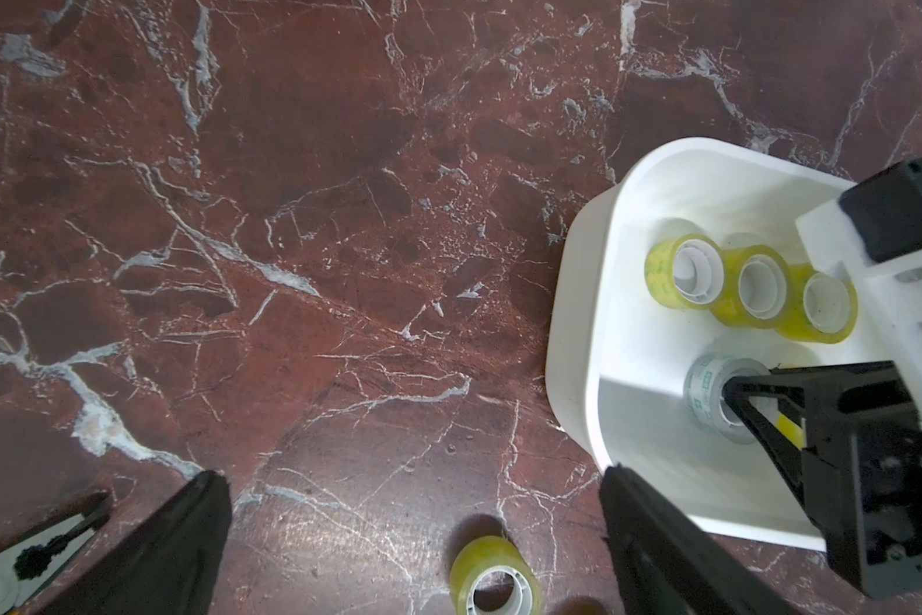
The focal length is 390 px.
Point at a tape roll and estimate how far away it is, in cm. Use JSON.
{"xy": [685, 275], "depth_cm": 24.7}
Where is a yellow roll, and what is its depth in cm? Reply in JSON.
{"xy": [821, 319], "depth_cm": 24.6}
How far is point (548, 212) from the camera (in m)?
0.241
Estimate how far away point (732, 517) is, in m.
0.178
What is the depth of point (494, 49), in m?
0.243
